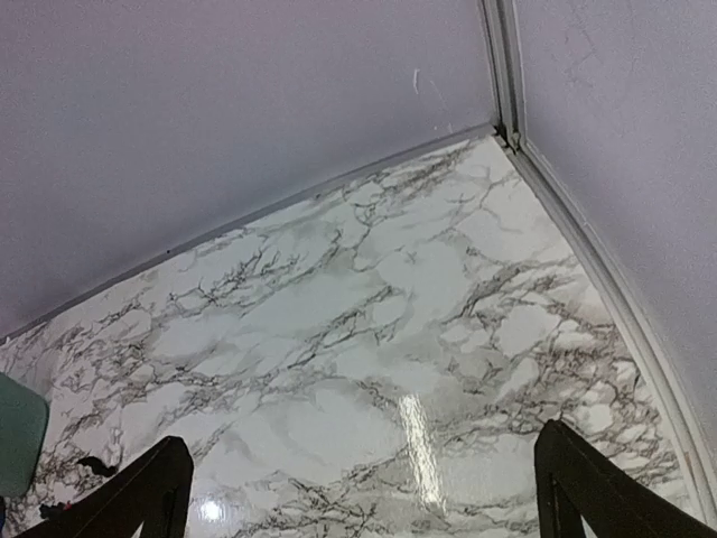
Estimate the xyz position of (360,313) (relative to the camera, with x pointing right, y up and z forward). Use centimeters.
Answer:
(1.0, -4.5, 36.7)

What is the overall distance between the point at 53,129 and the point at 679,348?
0.693m

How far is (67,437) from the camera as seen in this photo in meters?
0.402

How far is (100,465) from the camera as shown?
1.160ft

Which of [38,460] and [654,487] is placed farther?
[38,460]

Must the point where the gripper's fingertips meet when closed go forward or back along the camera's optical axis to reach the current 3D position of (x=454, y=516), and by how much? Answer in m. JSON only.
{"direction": "forward", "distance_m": 0.139}

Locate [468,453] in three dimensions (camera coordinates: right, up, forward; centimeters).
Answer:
(9.0, -14.0, 25.8)

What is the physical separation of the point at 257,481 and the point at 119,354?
0.954 feet

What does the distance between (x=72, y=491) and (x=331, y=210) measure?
19.79 inches

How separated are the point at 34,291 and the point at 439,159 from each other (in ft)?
2.493

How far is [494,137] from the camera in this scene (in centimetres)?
45.9

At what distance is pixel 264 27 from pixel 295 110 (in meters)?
0.110

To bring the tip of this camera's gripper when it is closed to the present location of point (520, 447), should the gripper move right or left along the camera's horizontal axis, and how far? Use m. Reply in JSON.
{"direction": "right", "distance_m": 0.126}

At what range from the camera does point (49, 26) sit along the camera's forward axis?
280mm

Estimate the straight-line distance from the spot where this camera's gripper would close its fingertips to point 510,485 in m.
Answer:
0.210

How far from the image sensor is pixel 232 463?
31.5 centimetres

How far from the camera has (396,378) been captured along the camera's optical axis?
31.5 cm

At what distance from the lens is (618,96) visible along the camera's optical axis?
23.8 centimetres

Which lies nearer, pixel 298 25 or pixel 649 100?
pixel 649 100

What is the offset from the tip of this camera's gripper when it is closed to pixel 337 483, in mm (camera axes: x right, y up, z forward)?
(-10, -122, 183)

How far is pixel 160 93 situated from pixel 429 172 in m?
0.334

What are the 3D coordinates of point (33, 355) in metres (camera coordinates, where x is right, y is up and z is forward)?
(-0.601, -0.171, 0.549)

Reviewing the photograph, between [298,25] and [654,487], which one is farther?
[298,25]

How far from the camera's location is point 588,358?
0.263 metres

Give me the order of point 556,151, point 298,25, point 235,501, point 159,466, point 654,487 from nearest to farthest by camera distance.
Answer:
point 159,466 < point 654,487 < point 235,501 < point 298,25 < point 556,151

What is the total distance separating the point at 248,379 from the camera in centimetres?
36.5

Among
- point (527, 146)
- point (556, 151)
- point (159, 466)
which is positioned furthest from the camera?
point (527, 146)
